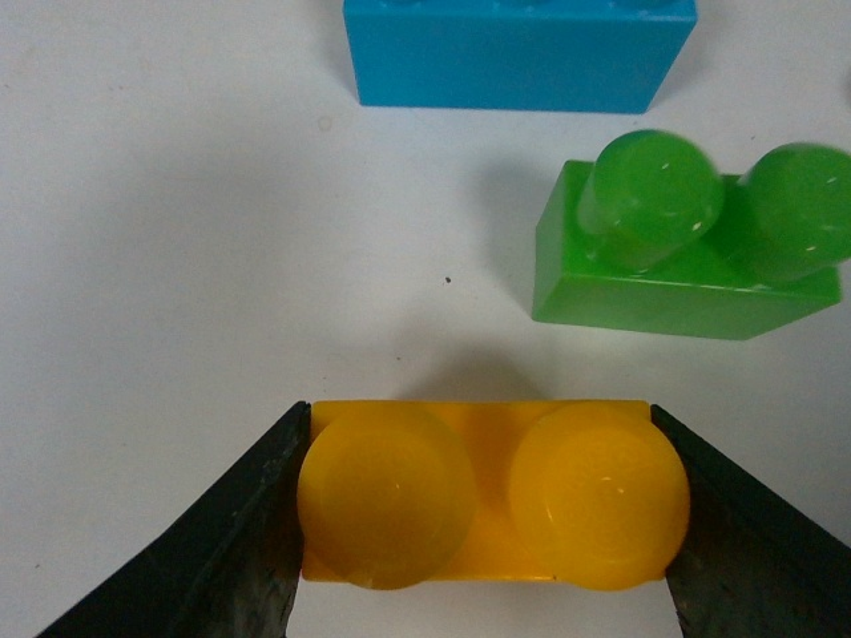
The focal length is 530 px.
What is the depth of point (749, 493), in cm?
7.6
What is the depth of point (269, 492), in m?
0.075
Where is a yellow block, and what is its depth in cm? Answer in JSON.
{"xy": [524, 491], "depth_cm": 7.6}
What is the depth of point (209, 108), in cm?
17.7
